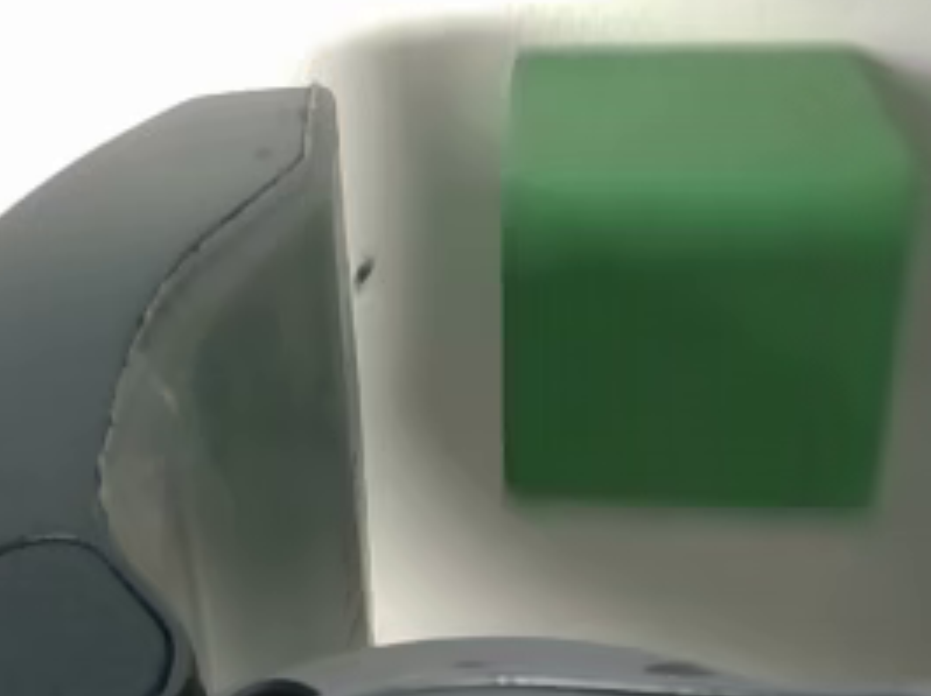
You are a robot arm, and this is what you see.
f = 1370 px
Q1. How much jaw opening does the green cube at <708, 208> require? Roughly is fine. Say it as you would aloud.
A1. four centimetres

Q2. What distance separates the green cube at <708, 208> from the camera? Roughly is fine. Say it as you would aloud.
A2. thirteen centimetres

